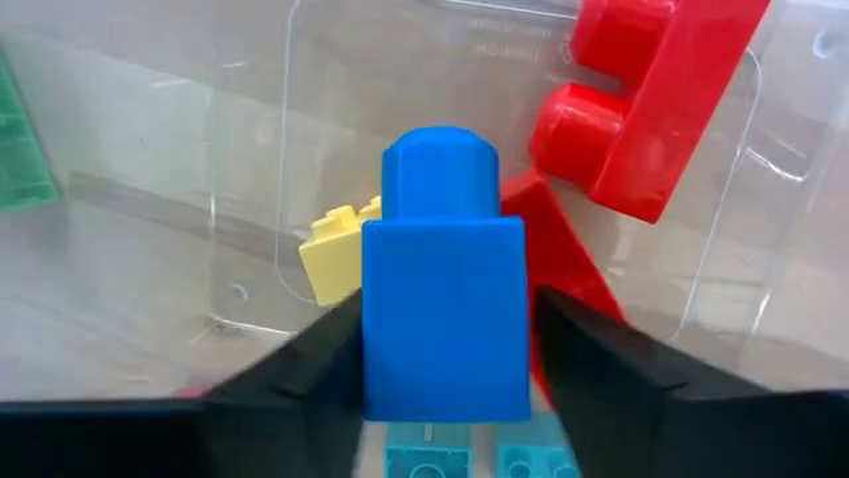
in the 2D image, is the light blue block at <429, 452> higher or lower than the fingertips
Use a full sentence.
The light blue block at <429, 452> is lower in the 2D image.

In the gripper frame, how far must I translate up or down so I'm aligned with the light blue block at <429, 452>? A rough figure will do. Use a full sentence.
On the wrist cam picture, the light blue block at <429, 452> is away from where the fingers aim, vertically, by 3 inches down.

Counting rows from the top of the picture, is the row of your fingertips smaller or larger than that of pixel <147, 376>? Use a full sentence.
The row number is smaller for the fingertips.

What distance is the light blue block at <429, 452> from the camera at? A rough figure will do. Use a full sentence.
The camera is separated from the light blue block at <429, 452> by 6 inches.

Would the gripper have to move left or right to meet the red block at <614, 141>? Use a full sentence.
Horizontally, the red block at <614, 141> is offset from the gripper to the right.

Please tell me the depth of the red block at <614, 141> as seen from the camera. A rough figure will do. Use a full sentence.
Measured from the camera, the red block at <614, 141> is 5 inches away.

